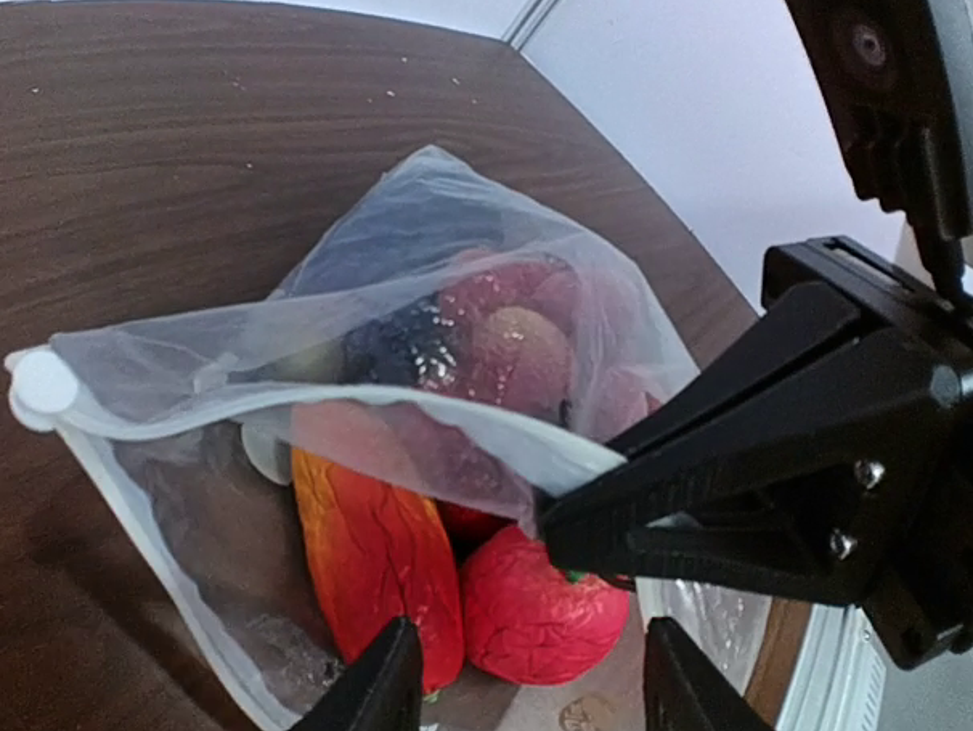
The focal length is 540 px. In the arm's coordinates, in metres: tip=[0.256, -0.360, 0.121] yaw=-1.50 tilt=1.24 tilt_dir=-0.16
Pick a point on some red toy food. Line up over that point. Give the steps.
Red toy food: pixel (537, 627)
Where the gripper would land: (358, 690)
Error right in the picture ≈ 0.042 m
Error up in the picture ≈ 0.023 m
Picture right, in the arm's axes = (cos(yaw), sin(yaw)) = (cos(-1.50), sin(-1.50)) = (0.071, -0.997)
Picture up, in the arm's axes = (-sin(yaw), cos(yaw)) = (0.997, 0.071)
Move = error right × picture right + error up × picture up = 0.042 × (0.071, -0.997) + 0.023 × (0.997, 0.071) = (0.026, -0.040) m
New position = tip + move = (0.256, -0.360) + (0.026, -0.040) = (0.282, -0.400) m
Length of the move = √(0.026² + (-0.040)²) = 0.048 m
Lined up to begin with (within 0.02 m)? 0.048 ≥ 0.02, so no
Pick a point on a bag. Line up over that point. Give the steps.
Bag: pixel (187, 479)
Where the gripper would land: (358, 690)
Error right in the picture ≈ -0.079 m
Error up in the picture ≈ 0.058 m
Picture right, in the arm's axes = (cos(yaw), sin(yaw)) = (cos(-1.50), sin(-1.50)) = (0.071, -0.997)
Picture up, in the arm's axes = (-sin(yaw), cos(yaw)) = (0.997, 0.071)
Move = error right × picture right + error up × picture up = -0.079 × (0.071, -0.997) + 0.058 × (0.997, 0.071) = (0.052, 0.083) m
New position = tip + move = (0.256, -0.360) + (0.052, 0.083) = (0.308, -0.277) m
Length of the move = √(0.052² + 0.083²) = 0.098 m
Lined up to begin with (within 0.02 m)? 0.098 ≥ 0.02, so no
